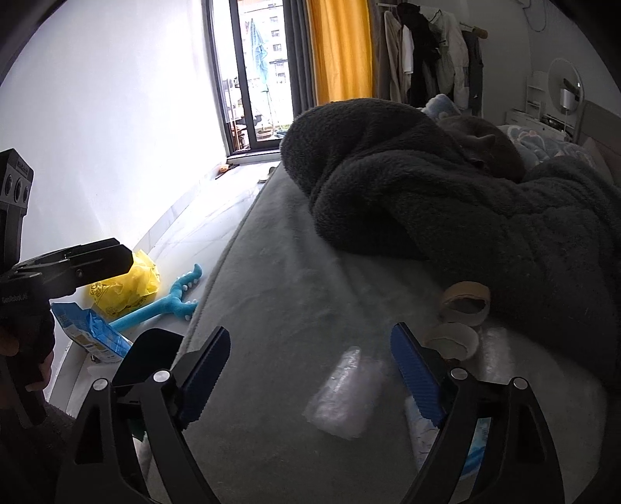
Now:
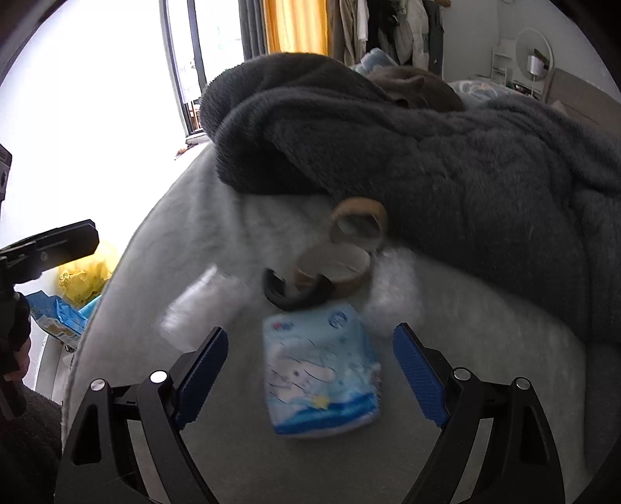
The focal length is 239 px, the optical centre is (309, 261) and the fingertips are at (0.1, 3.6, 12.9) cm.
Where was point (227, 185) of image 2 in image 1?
[325, 241]
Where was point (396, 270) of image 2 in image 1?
[499, 348]
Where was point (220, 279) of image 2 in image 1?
[367, 363]
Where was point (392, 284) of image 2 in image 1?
[498, 362]
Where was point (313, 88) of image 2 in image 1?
[420, 153]
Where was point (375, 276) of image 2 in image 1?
[484, 354]
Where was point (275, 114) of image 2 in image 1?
[401, 185]
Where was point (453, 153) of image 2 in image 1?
[535, 234]
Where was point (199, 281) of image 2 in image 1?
[347, 365]
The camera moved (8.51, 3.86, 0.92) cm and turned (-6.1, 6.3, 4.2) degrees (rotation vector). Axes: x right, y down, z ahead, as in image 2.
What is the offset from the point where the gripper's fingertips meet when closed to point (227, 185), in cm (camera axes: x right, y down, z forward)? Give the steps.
In image 1: (325, 241)
Lens distortion: too large to triangulate
Depth by eye: about 28.4 cm
Right of the camera: about -10.6 cm
Down from the camera: about -9.7 cm
From the fingertips = (right, down, depth) - fingertips = (-10.6, -9.7, 28.4) - (0.1, 3.6, 12.9) = (-10.7, -13.3, 15.5) cm
Between the fingers? no
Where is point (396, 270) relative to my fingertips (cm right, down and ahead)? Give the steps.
In image 1: (499, 348)
Lens distortion: too large to triangulate
Depth by eye: about 15.3 cm
Right of the camera: about 5.8 cm
Down from the camera: about 0.6 cm
From the fingertips = (right, down, depth) - fingertips = (5.8, 0.6, 15.3) - (0.1, 3.6, 12.9) = (5.7, -3.0, 2.4) cm
Between the fingers? no
